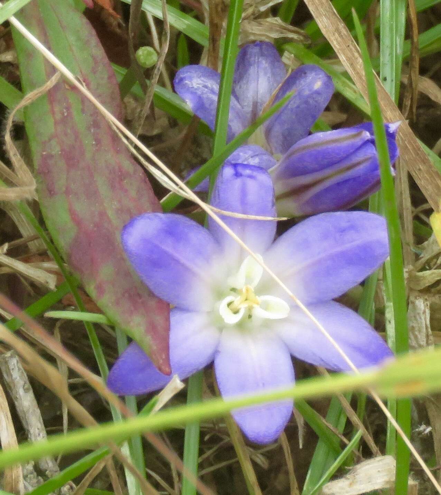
object width the purple flower at (252,298) = 38 mm
the pale purple petal at (329,254) measured width = 11 mm
the purple bud at (330,170) width = 11 mm
the green grass blade at (222,155) measured length = 23 mm
the purple flower at (252,298) camera distance = 123 mm
